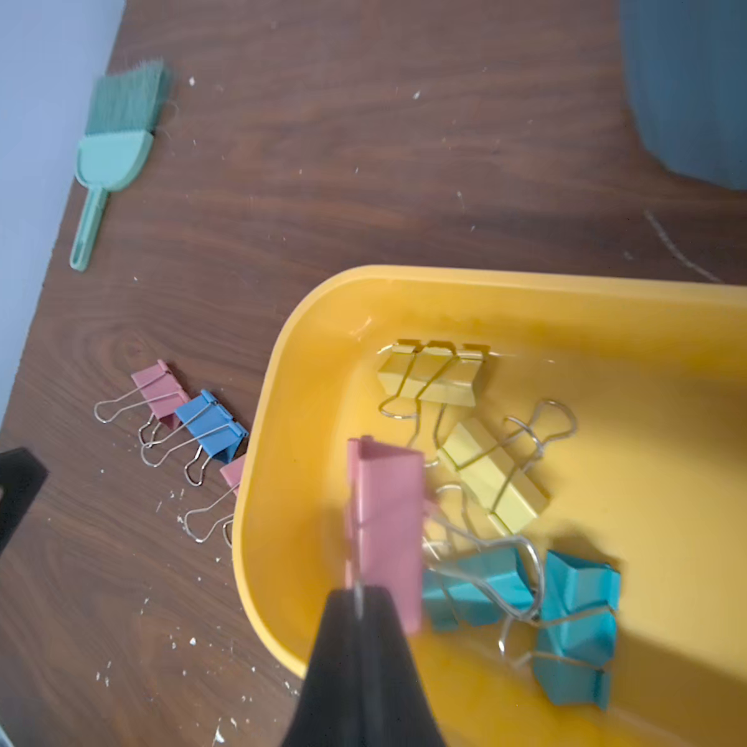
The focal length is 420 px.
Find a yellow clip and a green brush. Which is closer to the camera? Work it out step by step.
Yellow clip: at (472, 455), depth ~ 20.3 cm
Green brush: at (128, 97), depth ~ 45.3 cm
Depths: 20.3 < 45.3
Closer: yellow clip
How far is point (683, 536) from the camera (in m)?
0.172
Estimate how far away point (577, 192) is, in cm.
22.0
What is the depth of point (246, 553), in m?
0.200
